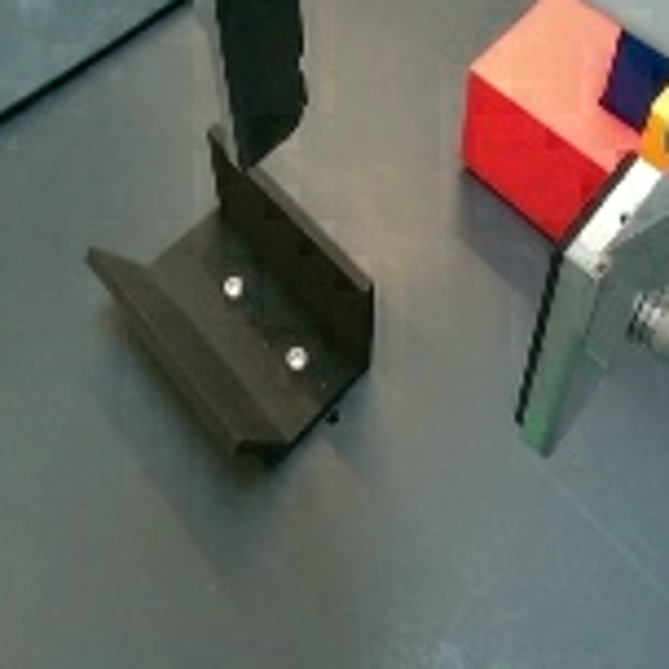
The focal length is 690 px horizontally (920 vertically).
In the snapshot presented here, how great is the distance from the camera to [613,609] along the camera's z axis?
0.294 meters

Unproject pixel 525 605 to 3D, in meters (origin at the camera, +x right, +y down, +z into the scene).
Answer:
(0.085, 0.090, 0.297)

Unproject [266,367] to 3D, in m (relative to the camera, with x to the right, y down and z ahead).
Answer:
(-0.035, 0.013, 0.352)

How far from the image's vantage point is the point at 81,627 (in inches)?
11.72

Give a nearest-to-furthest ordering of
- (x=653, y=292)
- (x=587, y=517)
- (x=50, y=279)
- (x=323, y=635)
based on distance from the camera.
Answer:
(x=653, y=292) < (x=323, y=635) < (x=587, y=517) < (x=50, y=279)

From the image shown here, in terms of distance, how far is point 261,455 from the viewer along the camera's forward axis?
1.050 feet

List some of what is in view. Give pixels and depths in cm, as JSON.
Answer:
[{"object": "black fixture", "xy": [248, 332], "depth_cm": 36.3}, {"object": "red board", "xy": [534, 107], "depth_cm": 36.9}]

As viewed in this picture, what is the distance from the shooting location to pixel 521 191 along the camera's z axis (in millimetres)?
397

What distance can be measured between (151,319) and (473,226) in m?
0.188

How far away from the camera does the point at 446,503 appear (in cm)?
32.1

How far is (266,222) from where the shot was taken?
36.3 cm

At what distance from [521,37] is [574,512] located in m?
0.207

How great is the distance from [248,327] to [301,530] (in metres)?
0.090

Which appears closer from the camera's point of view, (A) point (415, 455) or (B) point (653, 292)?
(B) point (653, 292)

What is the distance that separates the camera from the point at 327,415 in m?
0.345

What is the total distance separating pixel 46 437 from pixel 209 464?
0.084 meters

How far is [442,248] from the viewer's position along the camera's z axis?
0.397 meters

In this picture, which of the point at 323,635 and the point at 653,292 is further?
the point at 323,635
